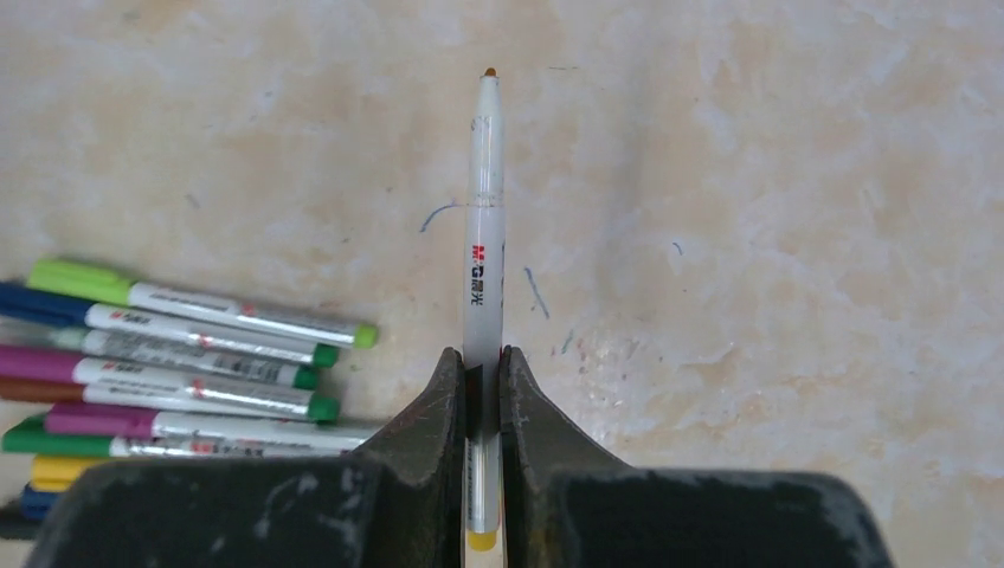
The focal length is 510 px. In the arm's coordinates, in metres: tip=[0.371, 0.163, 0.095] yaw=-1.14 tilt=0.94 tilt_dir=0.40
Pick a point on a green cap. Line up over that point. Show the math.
Green cap: at (322, 408)
Where the gripper would land: (485, 345)
Offset right in the picture ≈ -0.065 m
Offset up in the picture ≈ -0.025 m
Picture right, in the arm's axes = (cos(yaw), sin(yaw)) = (cos(-1.14), sin(-1.14)) = (0.418, -0.909)
Picture up, in the arm's axes = (-sin(yaw), cos(yaw)) = (0.909, 0.418)
Move = offset right · picture right + offset up · picture up = -0.065 · (0.418, -0.909) + (-0.025) · (0.909, 0.418) = (-0.050, 0.049) m
Goal = tip + move = (0.371, 0.163) + (-0.050, 0.049) = (0.321, 0.212) m
Length of the move = √((-0.050)² + 0.049²) = 0.070 m
Lined up before moving (within 0.02 m)? 0.070 ≥ 0.02, so no
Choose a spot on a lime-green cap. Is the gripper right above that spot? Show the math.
Lime-green cap: at (60, 277)
Where the gripper would land: (485, 345)
Offset right in the picture ≈ -0.171 m
Offset up in the picture ≈ 0.027 m
Picture right, in the arm's axes = (cos(yaw), sin(yaw)) = (cos(-1.14), sin(-1.14)) = (0.418, -0.909)
Picture up, in the arm's axes = (-sin(yaw), cos(yaw)) = (0.909, 0.418)
Move = offset right · picture right + offset up · picture up = -0.171 · (0.418, -0.909) + 0.027 · (0.909, 0.418) = (-0.047, 0.167) m
Goal = tip + move = (0.371, 0.163) + (-0.047, 0.167) = (0.324, 0.330) m
Length of the move = √((-0.047)² + 0.167²) = 0.173 m
Lined up (within 0.02 m)? 0.173 ≥ 0.02, so no
